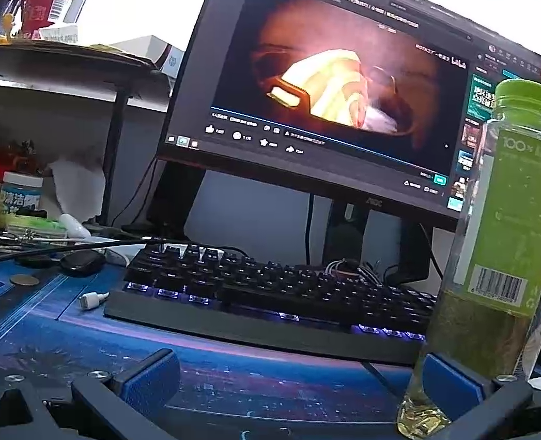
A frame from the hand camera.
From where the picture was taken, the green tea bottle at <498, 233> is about 0.152 meters away.
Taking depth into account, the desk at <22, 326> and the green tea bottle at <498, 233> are 0.255 meters apart.
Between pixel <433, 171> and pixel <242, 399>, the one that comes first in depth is pixel <242, 399>.
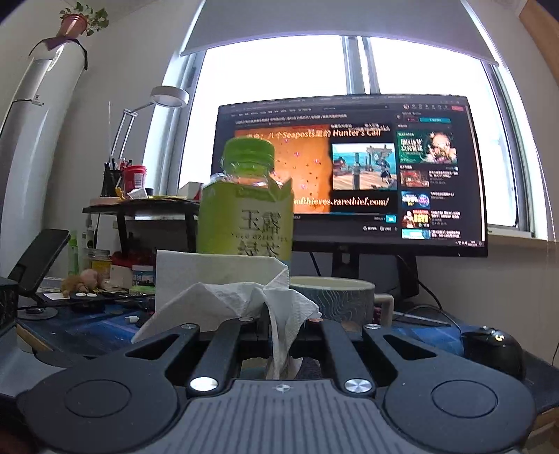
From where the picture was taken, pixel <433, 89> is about 0.703 meters away.
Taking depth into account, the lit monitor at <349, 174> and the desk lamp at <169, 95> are 0.429 meters apart.
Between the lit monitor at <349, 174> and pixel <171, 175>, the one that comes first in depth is the lit monitor at <349, 174>.
